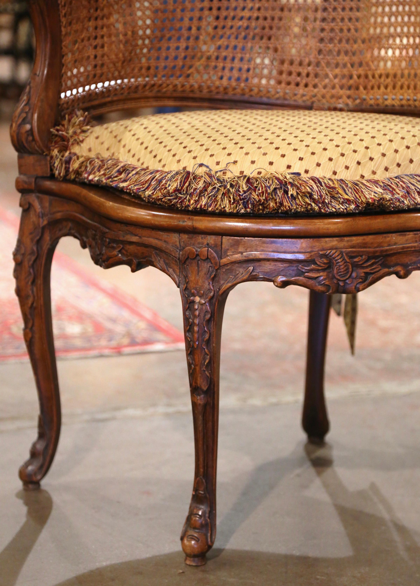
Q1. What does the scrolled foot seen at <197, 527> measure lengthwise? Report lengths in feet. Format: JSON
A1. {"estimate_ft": 0.3}

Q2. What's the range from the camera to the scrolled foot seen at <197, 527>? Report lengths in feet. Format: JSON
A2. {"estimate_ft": 4.3}

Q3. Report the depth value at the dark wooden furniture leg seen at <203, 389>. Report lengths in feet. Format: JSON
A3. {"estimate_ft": 4.2}

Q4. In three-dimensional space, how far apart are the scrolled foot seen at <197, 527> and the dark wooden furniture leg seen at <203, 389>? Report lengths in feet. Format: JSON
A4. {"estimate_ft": 0.6}

